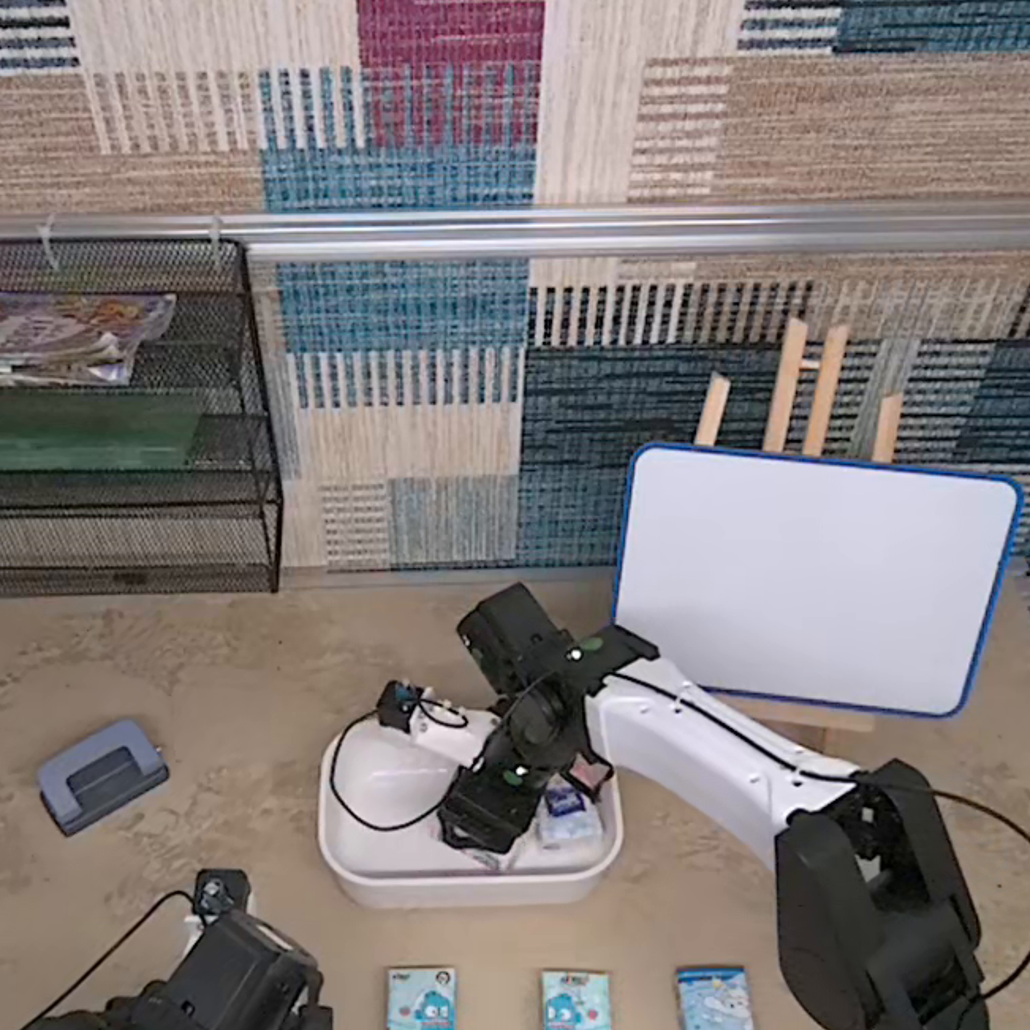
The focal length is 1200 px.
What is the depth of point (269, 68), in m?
0.869
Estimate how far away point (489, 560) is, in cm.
125.7
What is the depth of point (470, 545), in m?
1.249
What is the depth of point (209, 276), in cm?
96.6
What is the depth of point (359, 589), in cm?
124.3
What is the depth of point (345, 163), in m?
0.934
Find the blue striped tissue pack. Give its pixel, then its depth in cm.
(717, 1018), 90.4 cm
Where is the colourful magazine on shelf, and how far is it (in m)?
(32, 337), 0.872 m
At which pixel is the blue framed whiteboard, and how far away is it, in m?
(866, 581), 0.949 m
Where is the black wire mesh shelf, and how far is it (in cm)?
(65, 416), 108.5 cm
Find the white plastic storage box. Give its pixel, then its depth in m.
(386, 844), 1.016 m
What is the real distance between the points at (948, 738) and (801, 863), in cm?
56.4
